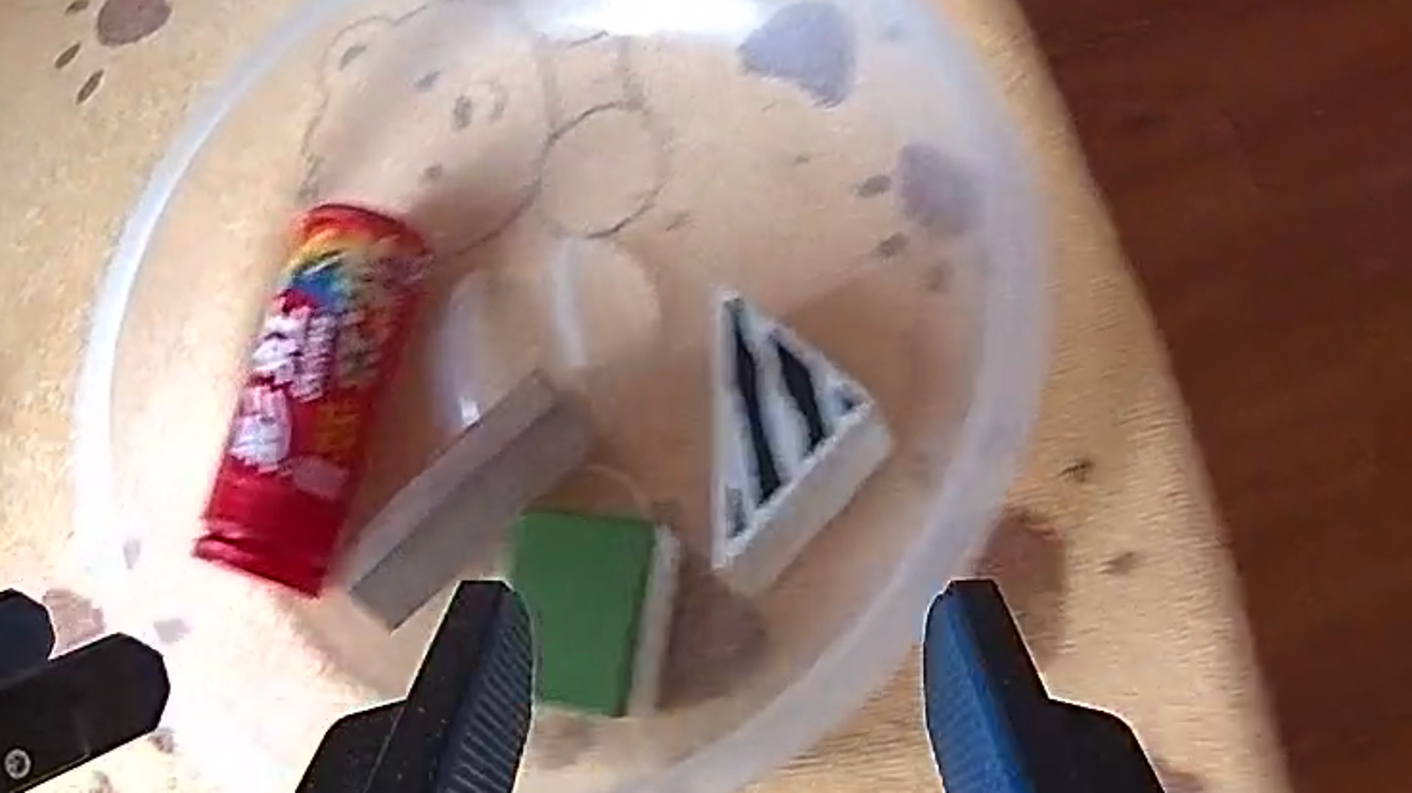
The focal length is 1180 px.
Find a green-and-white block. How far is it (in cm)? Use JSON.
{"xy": [594, 577], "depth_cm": 22.1}
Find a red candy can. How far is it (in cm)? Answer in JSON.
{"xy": [328, 343], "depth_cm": 25.4}
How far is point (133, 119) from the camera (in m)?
0.35
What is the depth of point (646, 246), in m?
0.28
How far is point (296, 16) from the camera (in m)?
0.29
